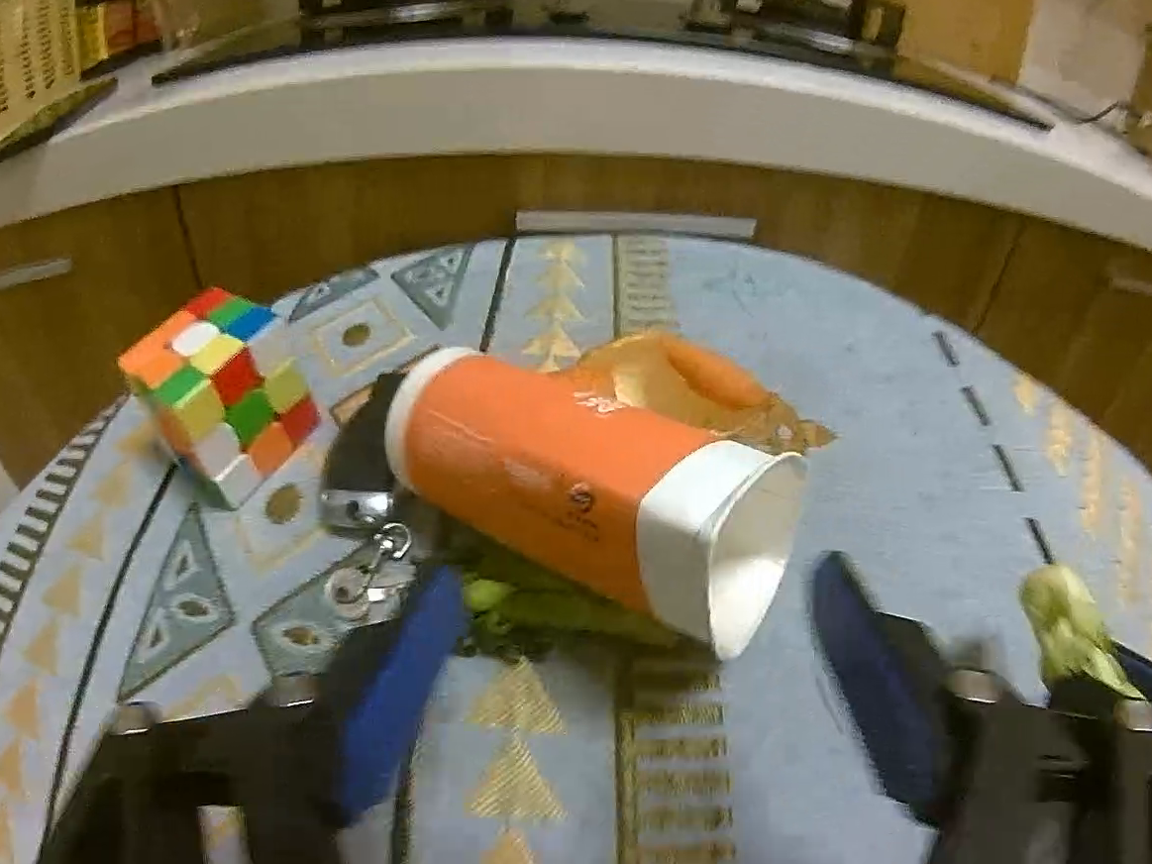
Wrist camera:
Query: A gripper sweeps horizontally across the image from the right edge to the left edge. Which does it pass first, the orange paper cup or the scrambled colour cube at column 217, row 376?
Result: The orange paper cup
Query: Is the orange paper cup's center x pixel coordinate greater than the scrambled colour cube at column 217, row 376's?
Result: Yes
